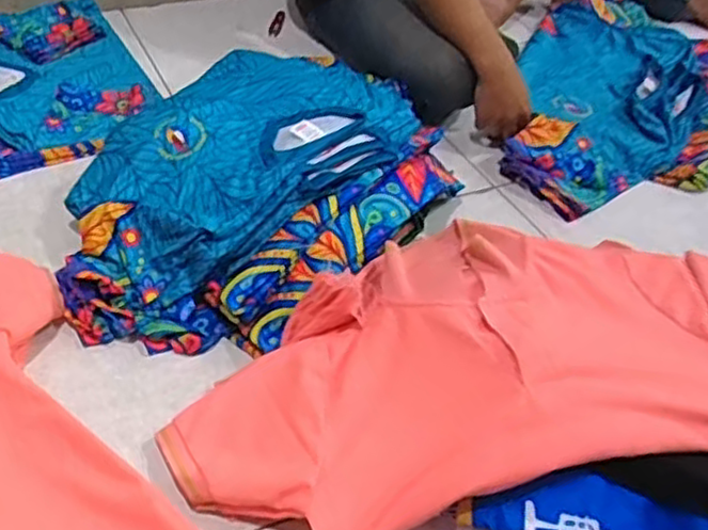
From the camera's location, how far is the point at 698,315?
0.806m

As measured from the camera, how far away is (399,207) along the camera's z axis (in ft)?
3.020

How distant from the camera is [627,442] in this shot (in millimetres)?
677

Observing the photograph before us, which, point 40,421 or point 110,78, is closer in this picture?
point 40,421

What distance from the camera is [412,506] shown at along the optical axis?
679 millimetres

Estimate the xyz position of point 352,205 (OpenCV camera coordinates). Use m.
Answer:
(-0.004, -0.072, 0.898)

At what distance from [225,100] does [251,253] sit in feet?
0.859

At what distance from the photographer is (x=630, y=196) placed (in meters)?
1.207

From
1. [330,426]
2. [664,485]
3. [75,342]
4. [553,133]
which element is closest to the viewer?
[664,485]

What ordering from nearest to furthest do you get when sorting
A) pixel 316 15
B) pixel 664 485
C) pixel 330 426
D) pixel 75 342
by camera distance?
pixel 664 485 < pixel 330 426 < pixel 75 342 < pixel 316 15

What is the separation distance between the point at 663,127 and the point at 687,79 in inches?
7.45

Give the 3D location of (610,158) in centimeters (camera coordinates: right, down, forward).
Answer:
(39.3, -16.5, 121.3)

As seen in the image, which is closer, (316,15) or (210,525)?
(210,525)

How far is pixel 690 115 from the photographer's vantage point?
1.329 m

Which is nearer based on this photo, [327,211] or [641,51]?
[327,211]

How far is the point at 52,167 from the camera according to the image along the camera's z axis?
1.079m

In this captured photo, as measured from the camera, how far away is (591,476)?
0.677 meters

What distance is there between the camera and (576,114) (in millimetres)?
1299

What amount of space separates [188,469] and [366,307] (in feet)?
0.842

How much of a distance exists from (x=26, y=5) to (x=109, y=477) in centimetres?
105.0

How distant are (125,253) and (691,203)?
2.808ft

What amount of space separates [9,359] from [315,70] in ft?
1.936

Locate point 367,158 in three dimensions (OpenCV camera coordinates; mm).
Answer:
(15, -134, 942)
